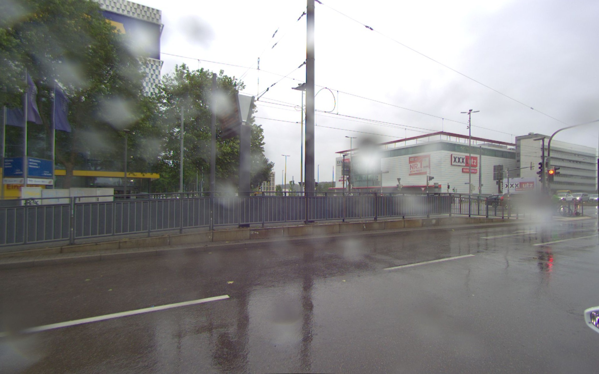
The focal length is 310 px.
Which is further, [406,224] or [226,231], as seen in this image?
[406,224]

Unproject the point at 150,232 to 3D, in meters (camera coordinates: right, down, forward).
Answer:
(-3.54, 0.97, 7.18)

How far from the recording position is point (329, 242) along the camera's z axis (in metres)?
9.24

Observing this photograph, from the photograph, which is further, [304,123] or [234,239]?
[304,123]

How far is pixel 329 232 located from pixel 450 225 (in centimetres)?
573

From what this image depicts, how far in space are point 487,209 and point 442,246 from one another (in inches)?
148

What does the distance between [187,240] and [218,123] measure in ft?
12.7

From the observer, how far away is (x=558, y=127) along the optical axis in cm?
1984

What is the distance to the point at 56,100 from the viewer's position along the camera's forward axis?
2768cm

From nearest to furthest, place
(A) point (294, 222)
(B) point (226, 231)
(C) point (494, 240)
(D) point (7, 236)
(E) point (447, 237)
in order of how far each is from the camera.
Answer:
(D) point (7, 236), (B) point (226, 231), (A) point (294, 222), (E) point (447, 237), (C) point (494, 240)

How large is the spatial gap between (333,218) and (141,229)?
5.56m

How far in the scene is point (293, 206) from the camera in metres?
9.06

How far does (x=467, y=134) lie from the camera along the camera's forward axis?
48.5 meters

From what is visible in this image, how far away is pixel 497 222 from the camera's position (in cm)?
1375

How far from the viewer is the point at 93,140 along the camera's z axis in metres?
31.4

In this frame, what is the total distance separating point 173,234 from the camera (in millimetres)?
7198

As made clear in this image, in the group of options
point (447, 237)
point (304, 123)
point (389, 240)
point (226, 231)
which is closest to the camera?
point (226, 231)

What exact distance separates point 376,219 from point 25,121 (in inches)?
1349

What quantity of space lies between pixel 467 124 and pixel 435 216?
43370 mm

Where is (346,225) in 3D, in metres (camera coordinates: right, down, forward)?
(1.43, 1.14, 9.95)

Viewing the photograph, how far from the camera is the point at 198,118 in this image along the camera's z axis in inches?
1419

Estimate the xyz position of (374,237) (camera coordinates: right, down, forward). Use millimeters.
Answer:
(2472, 1593, 10474)

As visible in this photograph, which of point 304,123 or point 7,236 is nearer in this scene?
point 7,236
